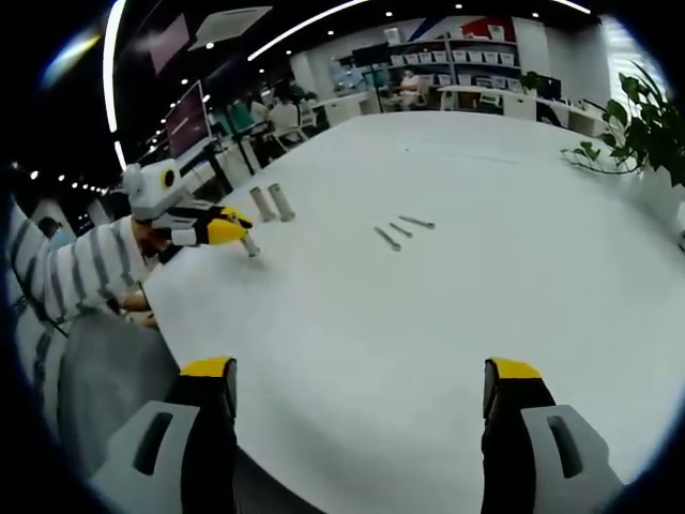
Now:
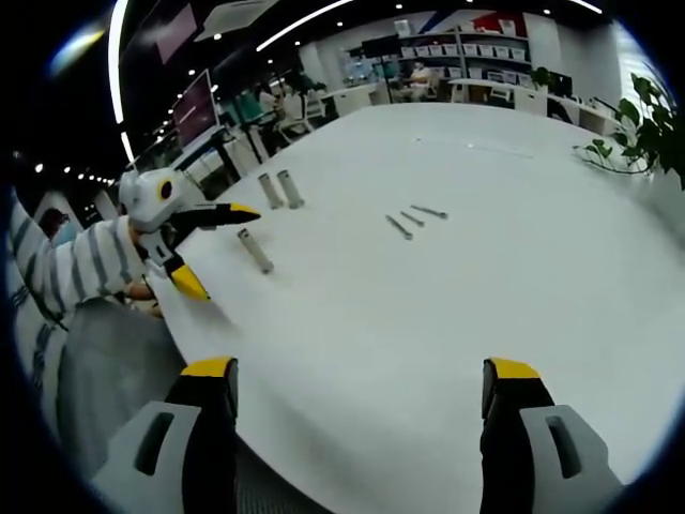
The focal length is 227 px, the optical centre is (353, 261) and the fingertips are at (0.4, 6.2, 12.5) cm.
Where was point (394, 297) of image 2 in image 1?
[385, 306]
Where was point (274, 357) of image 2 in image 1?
[269, 365]
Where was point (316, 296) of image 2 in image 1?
[308, 306]
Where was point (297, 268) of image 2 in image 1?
[290, 280]
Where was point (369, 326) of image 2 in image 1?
[361, 334]
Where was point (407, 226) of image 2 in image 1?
[395, 237]
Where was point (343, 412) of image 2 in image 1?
[339, 418]
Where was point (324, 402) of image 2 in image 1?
[320, 408]
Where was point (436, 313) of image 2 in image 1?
[427, 320]
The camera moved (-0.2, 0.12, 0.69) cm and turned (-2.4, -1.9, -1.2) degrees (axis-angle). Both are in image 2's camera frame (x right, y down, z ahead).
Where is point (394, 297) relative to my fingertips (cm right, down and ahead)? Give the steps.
In image 1: (385, 306)
Lens distortion: small
Corrected for the turn = (385, 306) rotated by (2.4, 1.9, 1.2) degrees = (392, 297)
Shift in x = 392 − 394 = -2 px, too small to triangulate
Depth ≈ 19.6 cm
Right of the camera = (x − centre x) × depth ÷ focal length = (394 − 353) × 19.6 ÷ 227 = 3.5 cm
Down from the camera = (y − centre y) × depth ÷ focal length = (297 − 261) × 19.6 ÷ 227 = 3.1 cm
Offset = (right, down, depth) − fingertips = (3.5, 3.1, 19.6) − (0.4, 6.2, 12.5) = (3.1, -3.1, 7.1) cm
Between the fingers? no
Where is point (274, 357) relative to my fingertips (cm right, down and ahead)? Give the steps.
In image 1: (269, 365)
Lens distortion: too large to triangulate
Depth ≈ 18.2 cm
Right of the camera ≈ -7.0 cm
Down from the camera ≈ 8.5 cm
Offset = (right, down, depth) − fingertips = (-7.0, 8.5, 18.2) − (0.4, 6.2, 12.5) = (-7.4, 2.3, 5.7) cm
Between the fingers? no
